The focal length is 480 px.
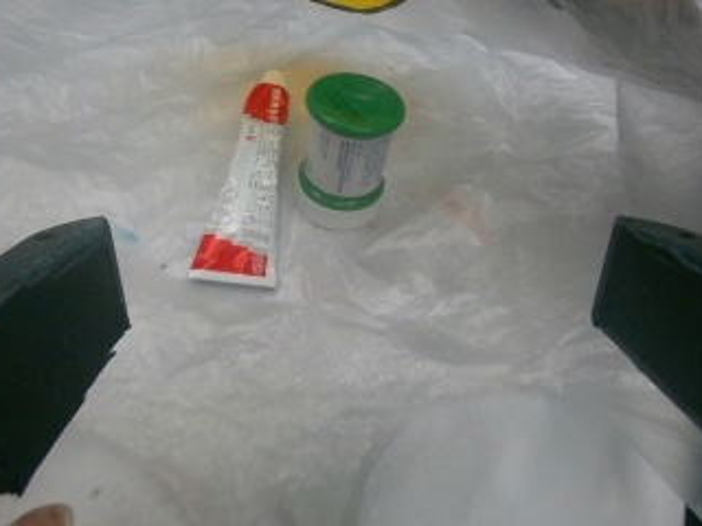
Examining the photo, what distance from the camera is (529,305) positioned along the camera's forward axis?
0.202 m

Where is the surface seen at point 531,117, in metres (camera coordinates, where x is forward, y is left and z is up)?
(0.289, -0.109, 0.088)

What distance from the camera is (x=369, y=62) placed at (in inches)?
11.98

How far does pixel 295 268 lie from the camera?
19.5 cm

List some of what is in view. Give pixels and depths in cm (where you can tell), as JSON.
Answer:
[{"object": "green lid", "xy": [356, 106], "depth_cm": 18.6}, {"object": "red-and-white tube", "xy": [244, 187], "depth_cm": 20.7}, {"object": "thin crinkled clear plastic bag", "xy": [485, 286]}]

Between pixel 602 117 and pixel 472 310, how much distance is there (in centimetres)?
17.3

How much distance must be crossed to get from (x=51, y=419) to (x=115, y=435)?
9.5 cm

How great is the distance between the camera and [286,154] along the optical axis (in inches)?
9.20

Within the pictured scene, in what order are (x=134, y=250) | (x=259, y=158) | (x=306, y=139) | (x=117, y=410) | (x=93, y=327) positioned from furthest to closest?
(x=306, y=139)
(x=259, y=158)
(x=134, y=250)
(x=117, y=410)
(x=93, y=327)

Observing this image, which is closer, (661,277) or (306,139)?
(661,277)

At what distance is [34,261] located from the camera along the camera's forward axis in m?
0.065

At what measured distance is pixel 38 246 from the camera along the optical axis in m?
0.071

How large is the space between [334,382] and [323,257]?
2.19 inches

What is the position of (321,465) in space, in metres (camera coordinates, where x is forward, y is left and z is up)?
(0.151, 0.010, -0.064)

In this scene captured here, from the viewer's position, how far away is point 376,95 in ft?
0.631

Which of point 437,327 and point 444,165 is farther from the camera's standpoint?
point 444,165

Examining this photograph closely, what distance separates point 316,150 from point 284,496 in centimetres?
12.6

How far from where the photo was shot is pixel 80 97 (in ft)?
0.766
